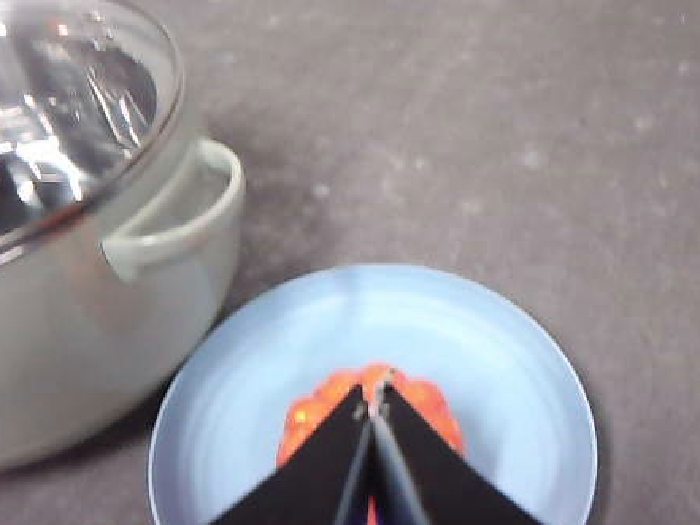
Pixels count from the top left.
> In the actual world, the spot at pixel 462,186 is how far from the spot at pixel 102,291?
Around 25.5 cm.
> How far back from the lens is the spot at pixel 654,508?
Around 31.4 cm.
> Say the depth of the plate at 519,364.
Around 35.9 cm.
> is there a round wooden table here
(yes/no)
No.
